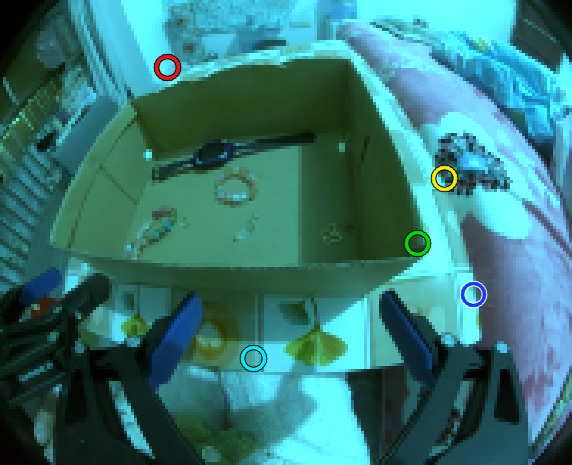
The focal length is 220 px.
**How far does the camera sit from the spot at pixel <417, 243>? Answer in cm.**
8.8

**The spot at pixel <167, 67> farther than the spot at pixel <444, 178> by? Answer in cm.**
108.6

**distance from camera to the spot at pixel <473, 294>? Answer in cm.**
16.2

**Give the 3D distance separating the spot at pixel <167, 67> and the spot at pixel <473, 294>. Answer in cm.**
232.9

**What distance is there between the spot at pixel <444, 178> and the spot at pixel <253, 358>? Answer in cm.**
29.3

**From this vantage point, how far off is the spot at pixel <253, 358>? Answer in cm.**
16.9

